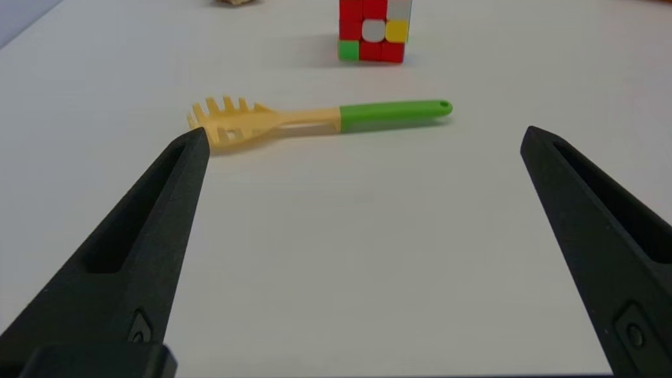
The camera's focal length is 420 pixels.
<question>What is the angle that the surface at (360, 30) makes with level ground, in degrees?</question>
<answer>87°</answer>
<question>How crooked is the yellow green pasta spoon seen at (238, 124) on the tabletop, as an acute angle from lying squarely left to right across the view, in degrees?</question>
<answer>0°</answer>
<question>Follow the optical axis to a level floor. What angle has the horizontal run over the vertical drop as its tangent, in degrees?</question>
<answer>44°</answer>
